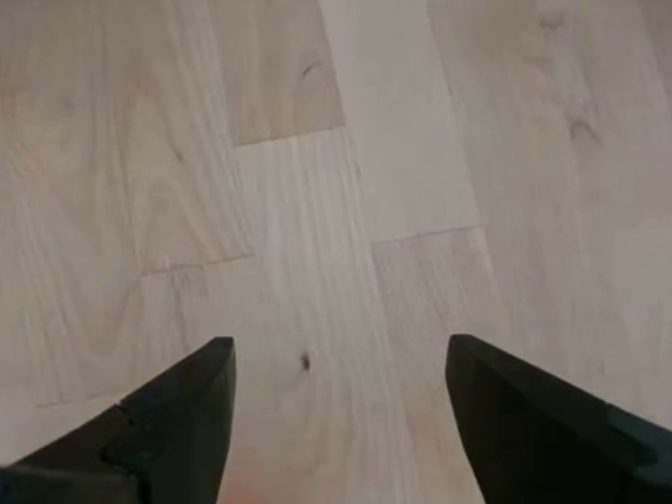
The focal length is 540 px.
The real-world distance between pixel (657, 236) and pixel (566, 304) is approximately five centimetres.
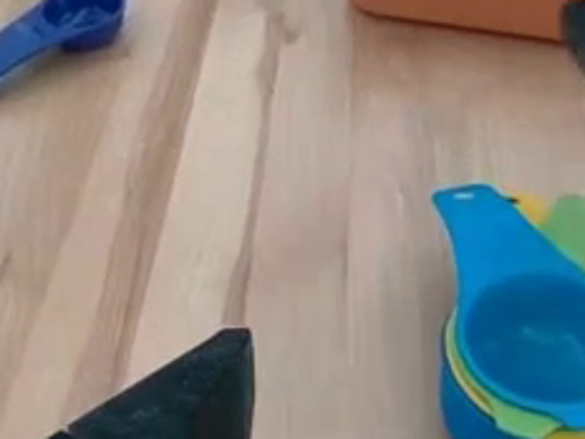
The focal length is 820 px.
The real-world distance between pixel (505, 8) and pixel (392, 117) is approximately eleven centimetres.
